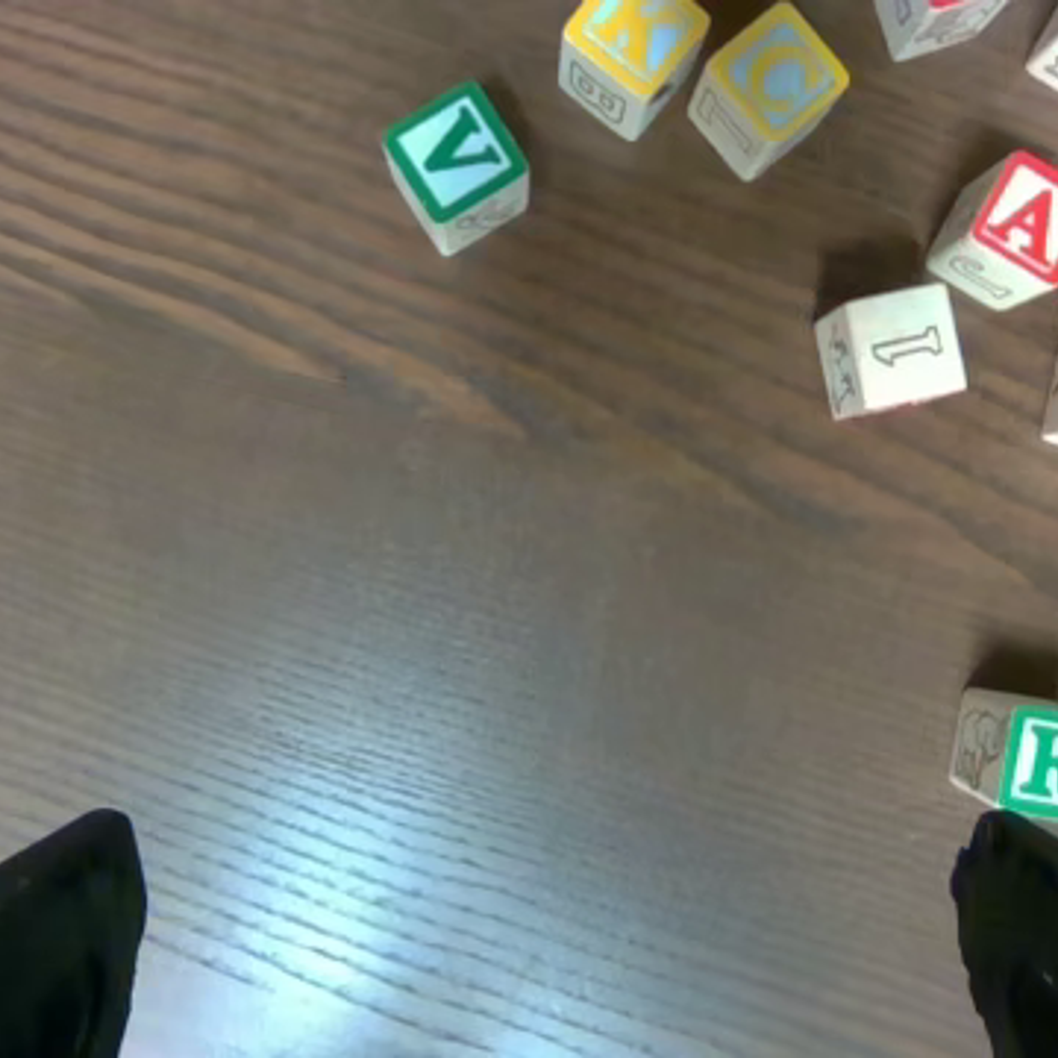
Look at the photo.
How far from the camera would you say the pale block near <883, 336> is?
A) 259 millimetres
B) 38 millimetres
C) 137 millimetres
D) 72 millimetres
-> A) 259 millimetres
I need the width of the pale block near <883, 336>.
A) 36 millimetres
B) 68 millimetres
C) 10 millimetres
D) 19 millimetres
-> A) 36 millimetres
